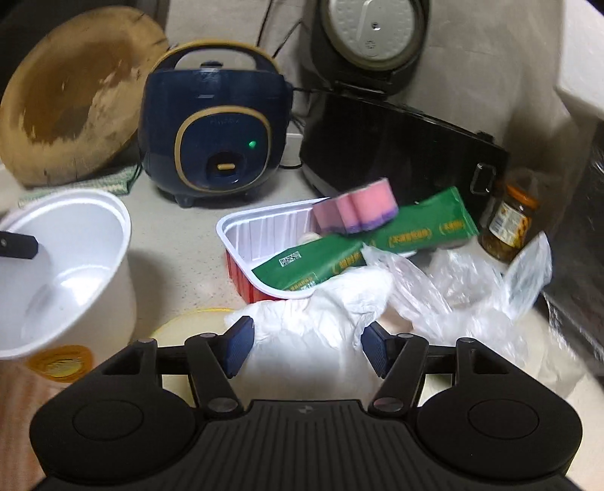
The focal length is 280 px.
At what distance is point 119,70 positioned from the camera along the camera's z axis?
309 millimetres

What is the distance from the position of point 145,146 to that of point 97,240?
17.7cm

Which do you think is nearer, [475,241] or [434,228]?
[434,228]

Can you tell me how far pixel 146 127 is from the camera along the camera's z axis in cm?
28.7

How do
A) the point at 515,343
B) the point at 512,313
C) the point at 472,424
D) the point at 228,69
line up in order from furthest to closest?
1. the point at 228,69
2. the point at 512,313
3. the point at 515,343
4. the point at 472,424

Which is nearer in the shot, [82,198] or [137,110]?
[82,198]

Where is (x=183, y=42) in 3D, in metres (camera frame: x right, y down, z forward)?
(-0.227, -0.392, 0.373)

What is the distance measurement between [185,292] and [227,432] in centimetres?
21.2

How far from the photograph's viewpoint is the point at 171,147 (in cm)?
28.0

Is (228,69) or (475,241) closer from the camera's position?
(228,69)

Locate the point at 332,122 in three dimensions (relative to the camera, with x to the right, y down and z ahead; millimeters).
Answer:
(37, -183, 360)

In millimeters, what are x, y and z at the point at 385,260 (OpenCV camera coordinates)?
(62, 5, 212)

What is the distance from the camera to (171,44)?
364 mm

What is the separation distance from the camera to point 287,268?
219 millimetres

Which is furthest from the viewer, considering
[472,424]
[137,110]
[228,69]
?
[137,110]

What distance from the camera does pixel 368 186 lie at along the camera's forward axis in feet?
0.662

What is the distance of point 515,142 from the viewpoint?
0.382 m

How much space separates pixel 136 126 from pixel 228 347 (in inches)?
17.08

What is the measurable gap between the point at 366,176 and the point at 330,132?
0.331 feet

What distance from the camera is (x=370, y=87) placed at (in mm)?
471

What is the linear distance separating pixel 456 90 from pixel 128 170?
26.39 inches

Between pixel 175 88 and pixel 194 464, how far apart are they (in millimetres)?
333

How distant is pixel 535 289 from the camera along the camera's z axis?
0.205 meters
